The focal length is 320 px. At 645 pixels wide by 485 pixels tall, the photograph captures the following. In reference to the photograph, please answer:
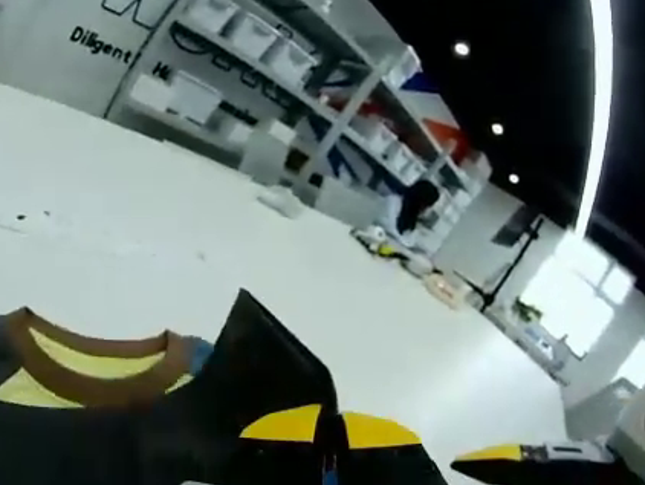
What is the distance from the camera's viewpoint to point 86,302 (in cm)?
20.0

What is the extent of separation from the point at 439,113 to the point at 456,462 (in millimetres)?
4716

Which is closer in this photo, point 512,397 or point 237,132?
point 512,397

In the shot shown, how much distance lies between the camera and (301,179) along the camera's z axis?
2.49 metres

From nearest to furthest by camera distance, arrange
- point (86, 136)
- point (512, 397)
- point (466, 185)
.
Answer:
point (86, 136) → point (512, 397) → point (466, 185)

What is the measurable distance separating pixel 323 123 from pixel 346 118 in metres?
0.66

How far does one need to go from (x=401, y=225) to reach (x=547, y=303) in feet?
13.93

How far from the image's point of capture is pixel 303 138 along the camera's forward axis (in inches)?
117.11

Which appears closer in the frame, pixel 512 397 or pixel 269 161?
pixel 512 397

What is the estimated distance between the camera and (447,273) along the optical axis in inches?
66.69

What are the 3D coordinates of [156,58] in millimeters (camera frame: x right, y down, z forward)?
(-1207, -1357, 1866)

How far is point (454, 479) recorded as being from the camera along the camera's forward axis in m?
0.25

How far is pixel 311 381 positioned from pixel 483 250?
5483 mm

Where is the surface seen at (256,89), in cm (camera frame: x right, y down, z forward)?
(-56.0, -129.1, 248.0)

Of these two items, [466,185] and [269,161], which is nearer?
[269,161]

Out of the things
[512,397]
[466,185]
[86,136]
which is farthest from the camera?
[466,185]

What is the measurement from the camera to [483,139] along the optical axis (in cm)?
480.9

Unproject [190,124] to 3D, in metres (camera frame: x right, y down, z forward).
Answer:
(-0.800, -0.723, 1.765)

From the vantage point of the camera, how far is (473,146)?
16.267 ft

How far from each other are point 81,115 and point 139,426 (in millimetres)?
764

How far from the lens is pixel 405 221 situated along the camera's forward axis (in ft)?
6.95

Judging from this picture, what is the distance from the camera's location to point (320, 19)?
1.86 m

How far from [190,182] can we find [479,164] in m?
5.22
